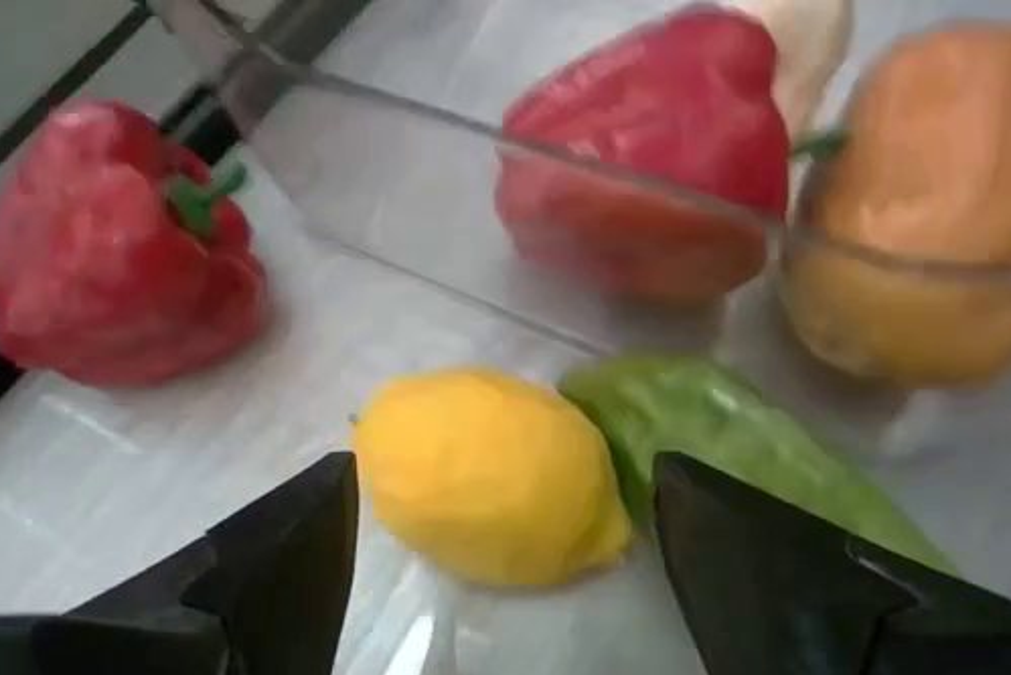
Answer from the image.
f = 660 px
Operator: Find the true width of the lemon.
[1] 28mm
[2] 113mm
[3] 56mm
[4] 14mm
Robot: [3]
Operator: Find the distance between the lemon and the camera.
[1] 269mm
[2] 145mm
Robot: [2]
